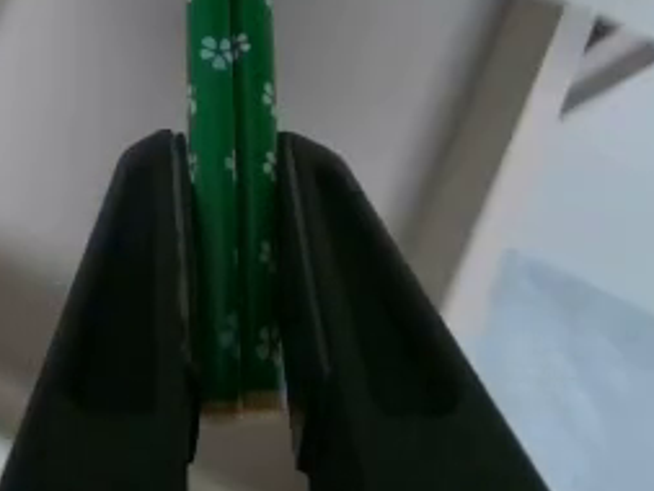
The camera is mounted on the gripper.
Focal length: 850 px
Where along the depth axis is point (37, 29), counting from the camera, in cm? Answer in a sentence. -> Looking through the camera, point (37, 29) is about 56.2 cm away.
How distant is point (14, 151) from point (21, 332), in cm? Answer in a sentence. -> From point (21, 332) to point (14, 151) it is 12.4 cm.
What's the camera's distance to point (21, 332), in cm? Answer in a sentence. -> Relative to the camera, point (21, 332) sits at a depth of 54.6 cm.
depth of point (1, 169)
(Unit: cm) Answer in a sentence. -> Point (1, 169) sits 55.2 cm from the camera.
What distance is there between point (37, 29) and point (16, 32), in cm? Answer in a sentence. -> The distance separating point (37, 29) and point (16, 32) is roughly 1.5 cm.
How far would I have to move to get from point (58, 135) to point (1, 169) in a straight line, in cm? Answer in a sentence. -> The vector from point (58, 135) to point (1, 169) has a length of 4.5 cm.
